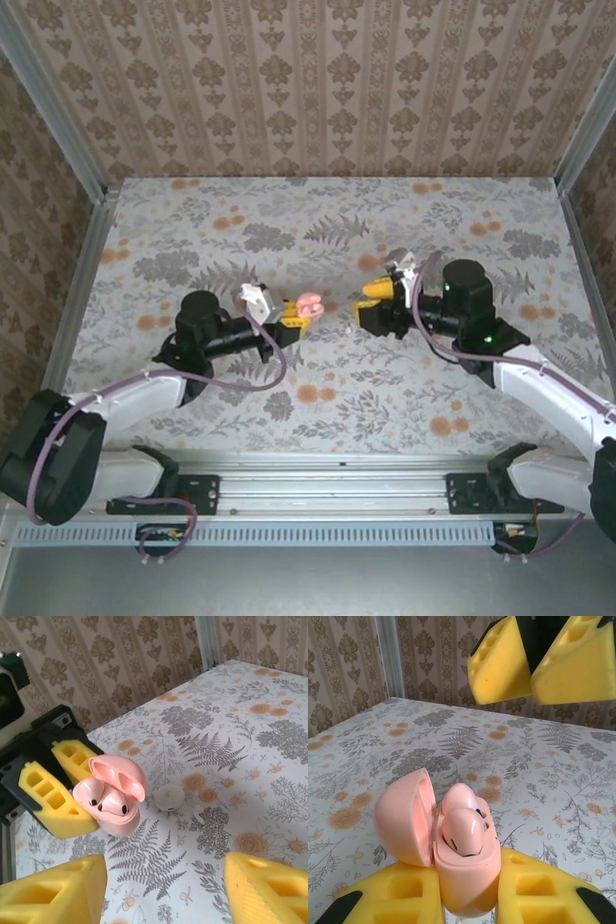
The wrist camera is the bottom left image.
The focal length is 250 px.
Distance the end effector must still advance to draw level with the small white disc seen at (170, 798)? Close to 26.5cm.
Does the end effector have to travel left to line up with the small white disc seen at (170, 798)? nope
